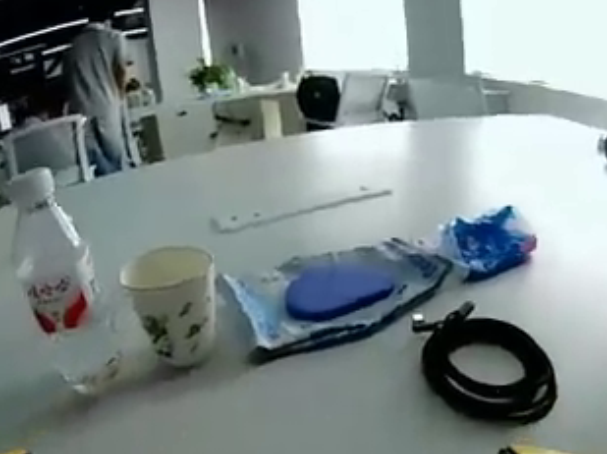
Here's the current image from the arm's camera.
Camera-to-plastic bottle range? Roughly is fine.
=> about 0.26 meters
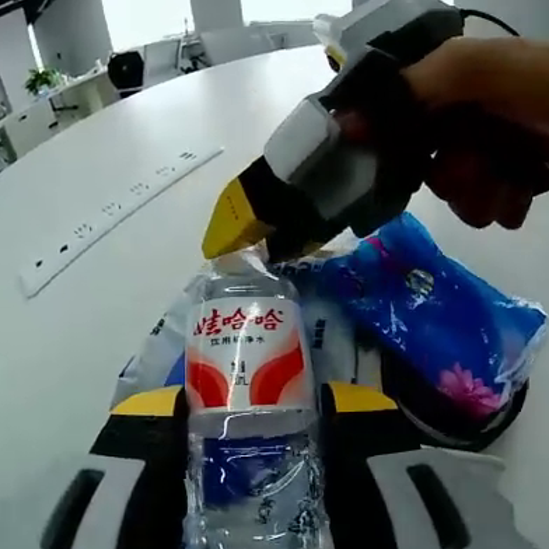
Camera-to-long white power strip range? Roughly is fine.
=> about 0.26 meters
